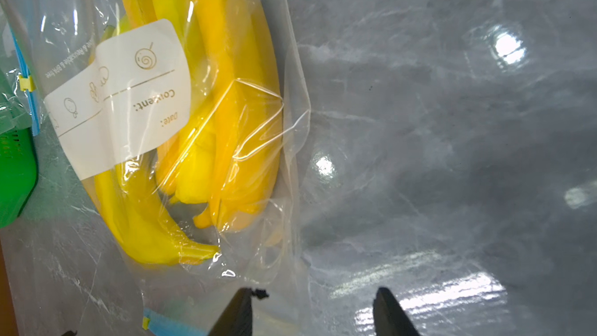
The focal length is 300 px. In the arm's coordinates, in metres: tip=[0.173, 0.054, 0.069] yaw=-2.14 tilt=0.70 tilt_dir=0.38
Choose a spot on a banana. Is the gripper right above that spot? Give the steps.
Banana: at (235, 33)
Spot straight below the gripper: (387, 236)
Error right in the picture ≈ -0.074 m
Error up in the picture ≈ 0.094 m
Picture right, in the arm's axes = (cos(yaw), sin(yaw)) = (cos(-2.14), sin(-2.14)) = (-0.539, -0.842)
Picture up, in the arm's axes = (-sin(yaw), cos(yaw)) = (0.842, -0.539)
Move = error right * picture right + error up * picture up = -0.074 * (-0.539, -0.842) + 0.094 * (0.842, -0.539) = (0.119, 0.012) m
Goal = tip + move = (0.173, 0.054) + (0.119, 0.012) = (0.292, 0.066) m
Length of the move = sqrt(0.119^2 + 0.012^2) = 0.120 m
Lined up (within 0.02 m)? 0.120 >= 0.02, so no
